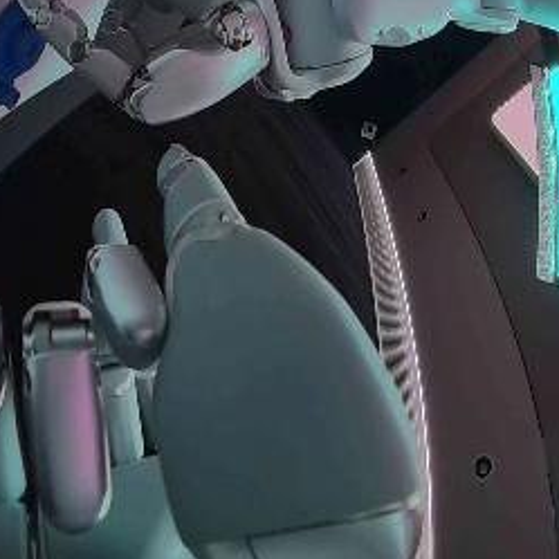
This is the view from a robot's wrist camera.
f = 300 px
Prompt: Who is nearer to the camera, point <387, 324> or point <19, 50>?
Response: Point <19, 50>.

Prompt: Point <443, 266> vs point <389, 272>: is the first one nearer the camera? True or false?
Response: True.

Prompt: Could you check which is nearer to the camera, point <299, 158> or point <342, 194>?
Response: Point <299, 158>.

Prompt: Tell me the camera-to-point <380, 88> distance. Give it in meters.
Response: About 2.62 meters.

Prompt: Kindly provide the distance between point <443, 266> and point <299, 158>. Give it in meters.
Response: About 1.12 meters.

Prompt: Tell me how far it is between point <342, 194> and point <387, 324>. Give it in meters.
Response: About 0.88 meters.

